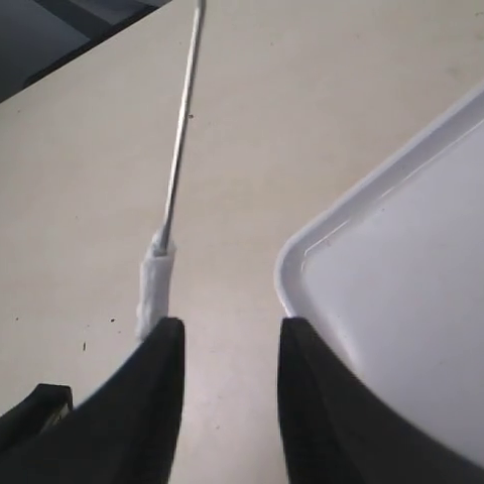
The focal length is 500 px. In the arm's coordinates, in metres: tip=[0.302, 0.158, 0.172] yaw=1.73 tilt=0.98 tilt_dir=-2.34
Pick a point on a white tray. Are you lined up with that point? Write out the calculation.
White tray: at (426, 271)
Spot straight below the gripper: (474, 389)
Error right in the picture ≈ -0.017 m
Error up in the picture ≈ 0.065 m
Picture right, in the arm's axes = (cos(yaw), sin(yaw)) = (cos(1.73), sin(1.73)) = (-0.159, 0.987)
Picture up, in the arm's axes = (-sin(yaw), cos(yaw)) = (-0.987, -0.159)
Move = error right * picture right + error up * picture up = -0.017 * (-0.159, 0.987) + 0.065 * (-0.987, -0.159) = (-0.061, -0.027) m
Goal = tip + move = (0.302, 0.158) + (-0.061, -0.027) = (0.241, 0.131) m
Length of the move = sqrt((-0.061)^2 + (-0.027)^2) = 0.067 m
Lined up (within 0.02 m)? 0.067 >= 0.02, so no
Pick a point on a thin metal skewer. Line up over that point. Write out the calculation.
Thin metal skewer: at (191, 68)
Spot straight below the gripper: (474, 389)
Error right in the picture ≈ -0.228 m
Error up in the picture ≈ 0.319 m
Picture right, in the arm's axes = (cos(yaw), sin(yaw)) = (cos(1.73), sin(1.73)) = (-0.159, 0.987)
Picture up, in the arm's axes = (-sin(yaw), cos(yaw)) = (-0.987, -0.159)
Move = error right * picture right + error up * picture up = -0.228 * (-0.159, 0.987) + 0.319 * (-0.987, -0.159) = (-0.279, -0.276) m
Goal = tip + move = (0.302, 0.158) + (-0.279, -0.276) = (0.023, -0.118) m
Length of the move = sqrt((-0.279)^2 + (-0.276)^2) = 0.392 m
Already lined up (within 0.02 m)? 0.392 >= 0.02, so no
